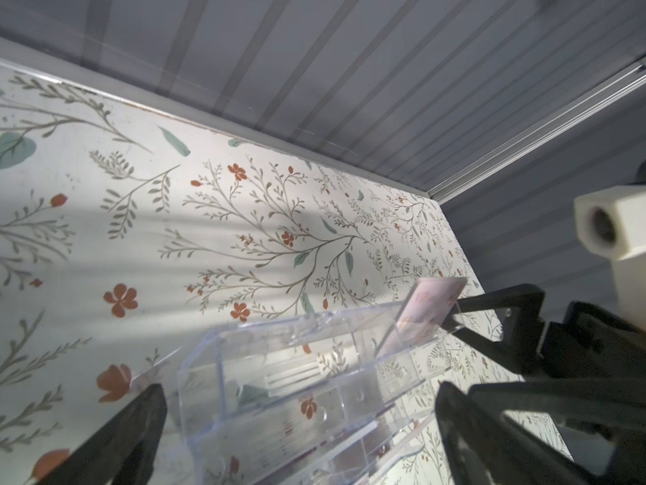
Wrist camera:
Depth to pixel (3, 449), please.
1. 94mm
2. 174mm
1
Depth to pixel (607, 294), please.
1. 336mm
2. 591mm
2
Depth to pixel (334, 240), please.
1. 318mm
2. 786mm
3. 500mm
1
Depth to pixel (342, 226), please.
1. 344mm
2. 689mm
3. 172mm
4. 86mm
1
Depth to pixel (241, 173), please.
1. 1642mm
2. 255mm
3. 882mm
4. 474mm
2
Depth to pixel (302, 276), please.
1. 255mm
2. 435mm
1
